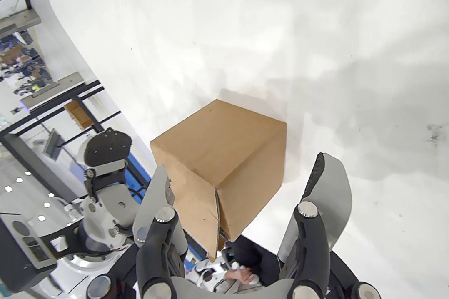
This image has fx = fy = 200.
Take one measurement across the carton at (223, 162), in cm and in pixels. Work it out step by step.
Physical size ≈ 10.5 cm
Opposite edges: (187, 118), (262, 208)
Size in pixels = √((262 − 187)² + (208 − 118)²) = 117 px
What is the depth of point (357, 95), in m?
0.107
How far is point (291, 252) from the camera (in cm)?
7.9
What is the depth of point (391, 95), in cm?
9.5
